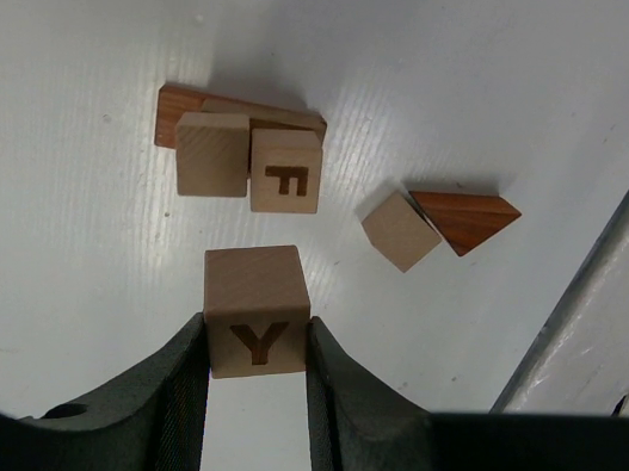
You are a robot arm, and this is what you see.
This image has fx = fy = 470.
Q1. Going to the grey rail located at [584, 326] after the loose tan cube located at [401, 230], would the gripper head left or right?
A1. right

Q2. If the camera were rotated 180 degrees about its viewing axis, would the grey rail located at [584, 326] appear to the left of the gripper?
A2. yes

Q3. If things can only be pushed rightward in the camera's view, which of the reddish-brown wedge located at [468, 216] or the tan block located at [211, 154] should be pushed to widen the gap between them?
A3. the reddish-brown wedge

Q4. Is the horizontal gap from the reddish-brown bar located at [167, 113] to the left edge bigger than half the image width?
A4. no

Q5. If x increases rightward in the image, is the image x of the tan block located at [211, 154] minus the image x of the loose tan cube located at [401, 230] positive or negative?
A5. negative

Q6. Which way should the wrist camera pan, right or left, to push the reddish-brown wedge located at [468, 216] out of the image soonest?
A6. left

